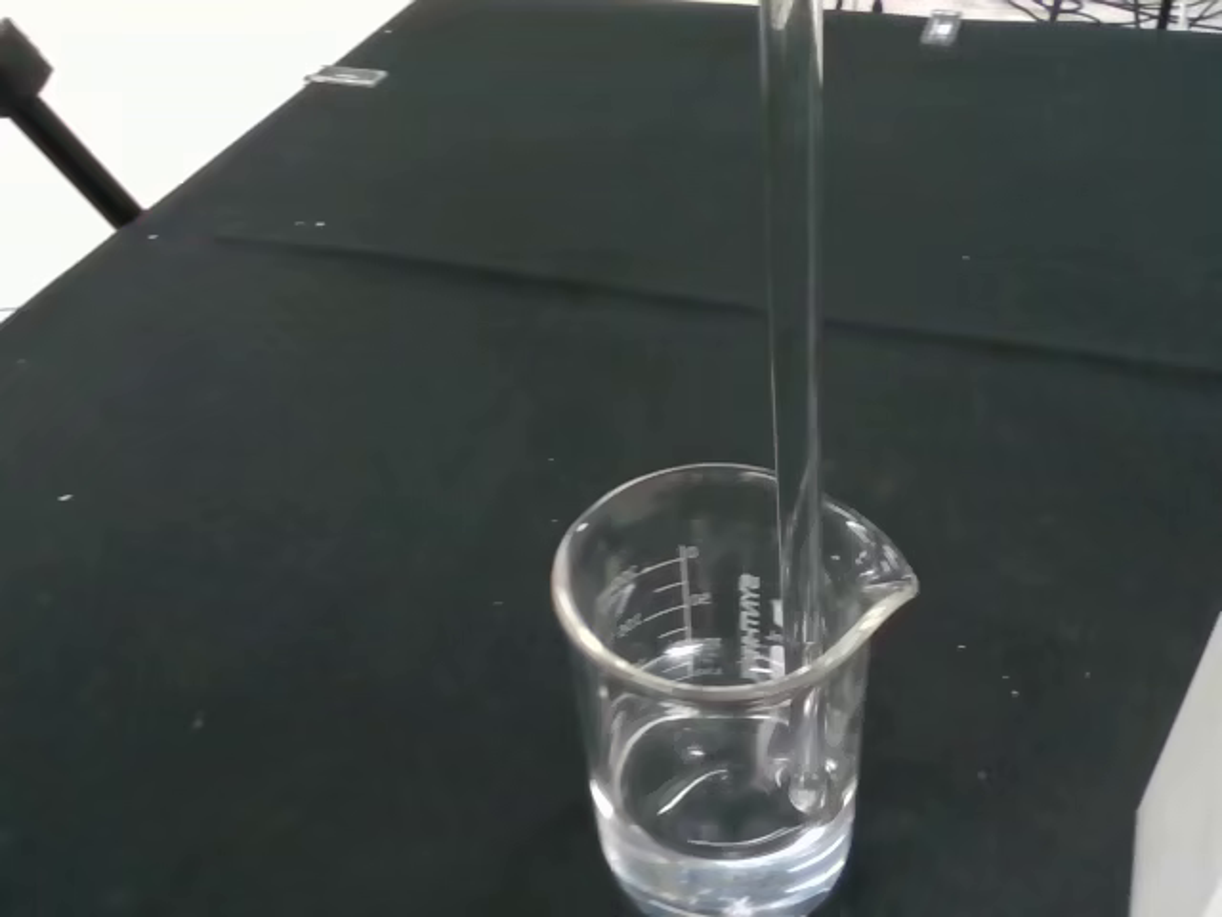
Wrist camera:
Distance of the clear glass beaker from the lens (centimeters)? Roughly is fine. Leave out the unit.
24

